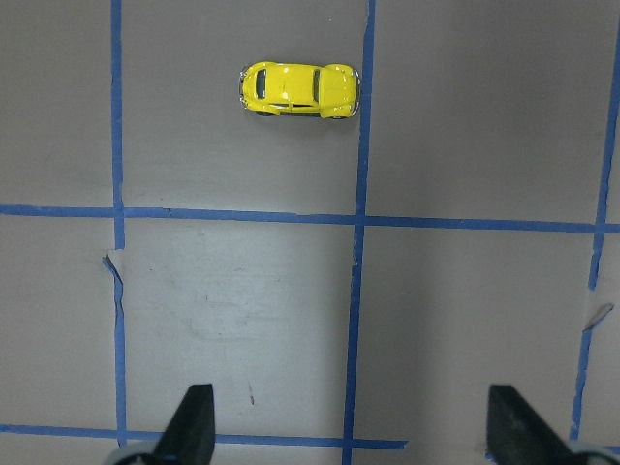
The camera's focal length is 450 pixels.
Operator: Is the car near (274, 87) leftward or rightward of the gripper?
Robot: left
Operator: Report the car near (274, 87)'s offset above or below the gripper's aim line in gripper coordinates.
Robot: 0.161 m up
